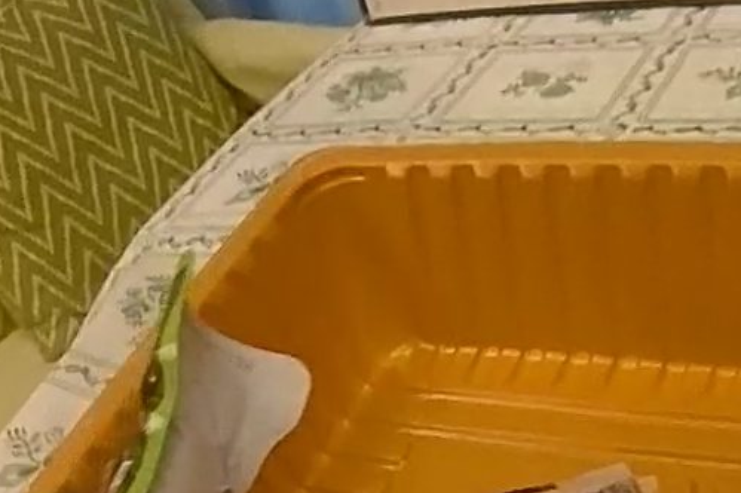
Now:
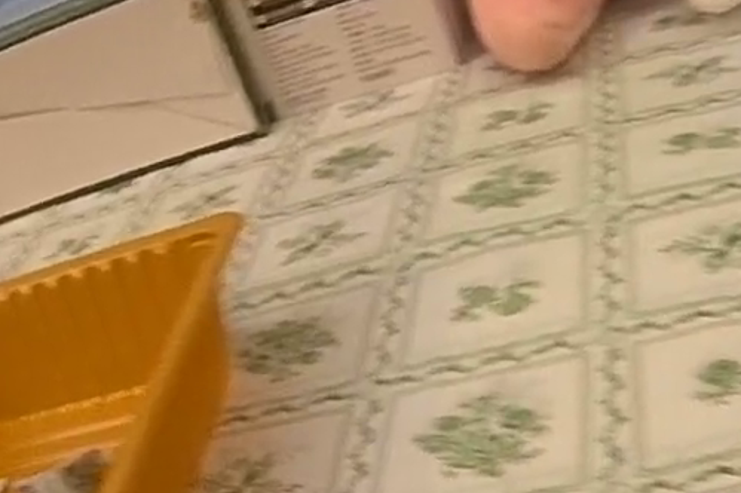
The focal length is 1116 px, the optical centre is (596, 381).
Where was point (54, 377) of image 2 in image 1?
[541, 307]
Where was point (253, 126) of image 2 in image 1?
out of view
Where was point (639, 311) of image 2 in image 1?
out of view
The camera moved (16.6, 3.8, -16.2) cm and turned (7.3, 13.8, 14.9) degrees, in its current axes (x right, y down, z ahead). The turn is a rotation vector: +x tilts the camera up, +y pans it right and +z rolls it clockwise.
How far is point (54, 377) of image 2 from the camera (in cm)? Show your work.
In image 1: (541, 307)
Lens distortion: too large to triangulate
Depth by eye ≈ 50.1 cm
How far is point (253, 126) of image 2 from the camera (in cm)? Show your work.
In image 1: out of view, so can't triangulate
Depth by eye ≈ 70.0 cm
